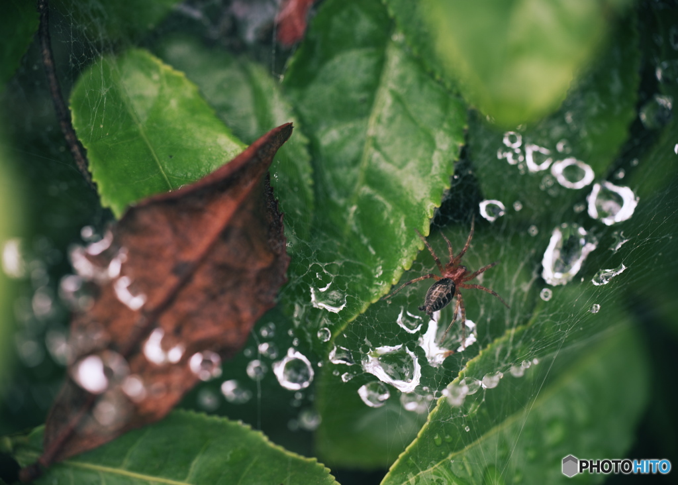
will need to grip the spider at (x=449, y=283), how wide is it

0.5 in

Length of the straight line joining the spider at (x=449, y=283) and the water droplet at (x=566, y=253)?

0.6 in

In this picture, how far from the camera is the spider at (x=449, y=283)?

2.5 in

